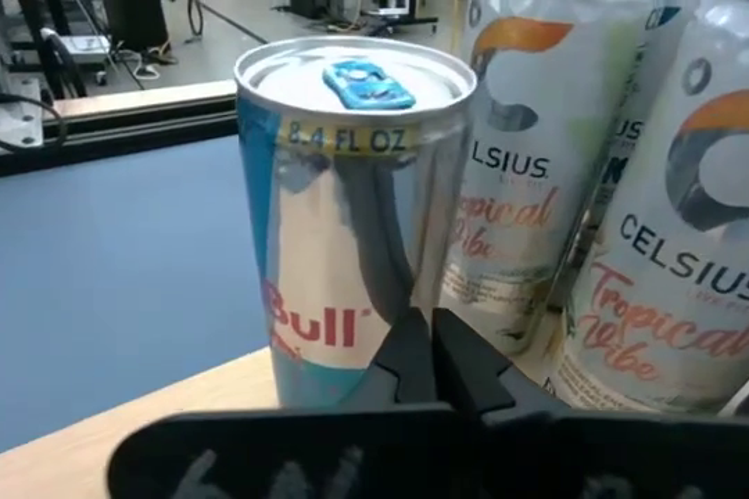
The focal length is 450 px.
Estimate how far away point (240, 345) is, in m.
0.249
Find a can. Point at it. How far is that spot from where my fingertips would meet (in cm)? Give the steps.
Where the fingertips would meet: at (430, 328), depth ≈ 10.9 cm
Can: at (353, 101), depth ≈ 9.2 cm
Ahead = object depth - fingertip depth = 9.2 - 10.9 = -1.7 cm
Right of the fingertips ≈ -1.8 cm
Down from the fingertips ≈ -4.9 cm
Distance = √(ahead² + right² + down²) = √((-1.7)² + (-1.8)² + (-4.9)²) = 5.5 cm
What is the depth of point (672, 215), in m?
0.111
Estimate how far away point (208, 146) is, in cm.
46.1
